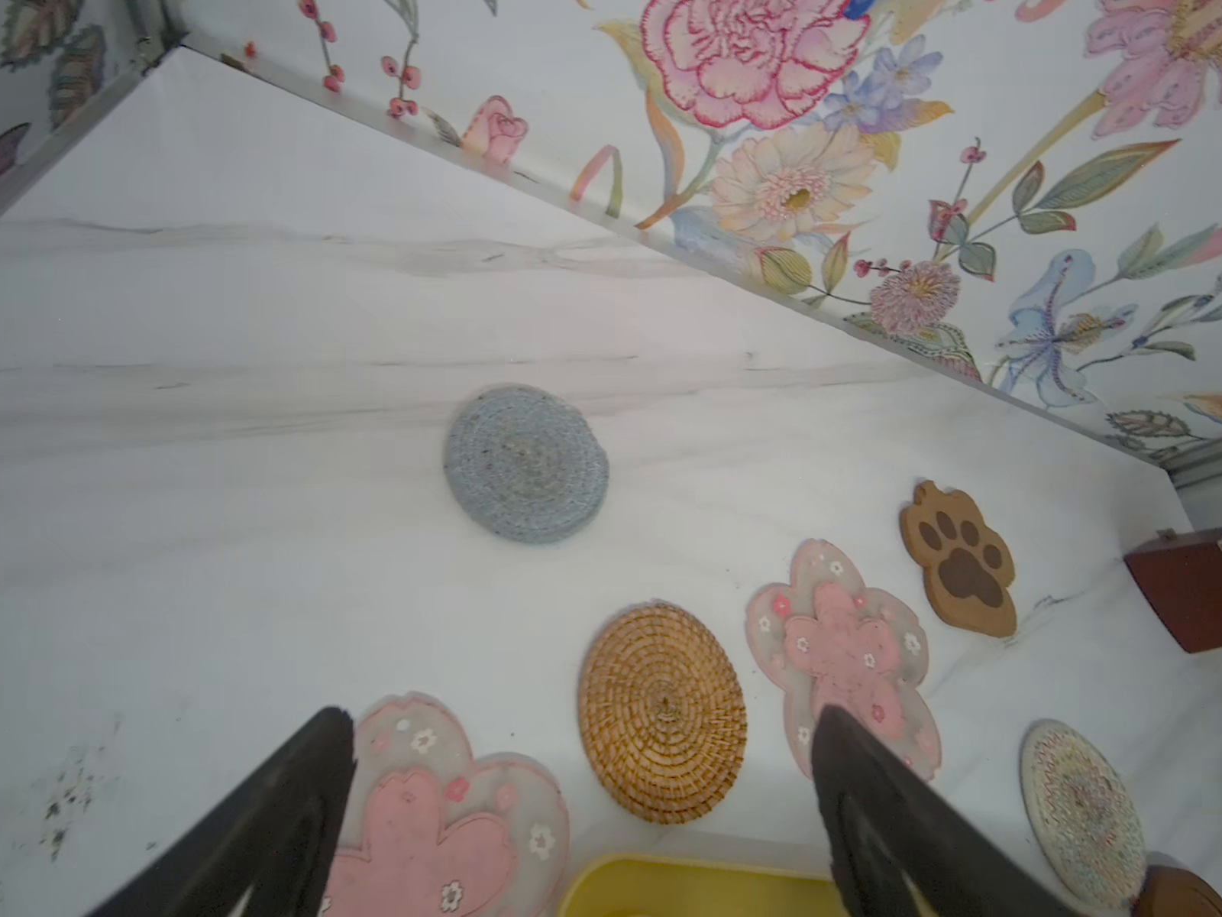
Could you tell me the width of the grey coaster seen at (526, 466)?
Close to 4.0 in.
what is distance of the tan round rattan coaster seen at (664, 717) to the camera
It's about 11.8 in away.
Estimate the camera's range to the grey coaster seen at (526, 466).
The grey coaster seen at (526, 466) sits about 13.5 in away.
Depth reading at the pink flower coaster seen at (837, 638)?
14.3 in or so.
